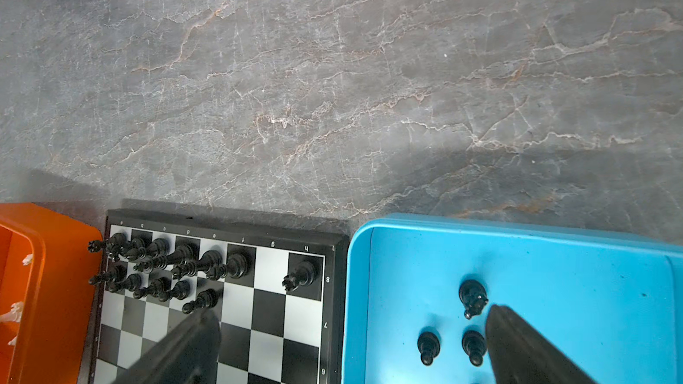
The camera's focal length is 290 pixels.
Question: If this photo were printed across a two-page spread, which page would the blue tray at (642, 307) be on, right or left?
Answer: Right.

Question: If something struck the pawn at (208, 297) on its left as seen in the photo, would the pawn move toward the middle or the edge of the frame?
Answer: The middle.

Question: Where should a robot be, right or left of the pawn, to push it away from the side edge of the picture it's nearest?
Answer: Left.

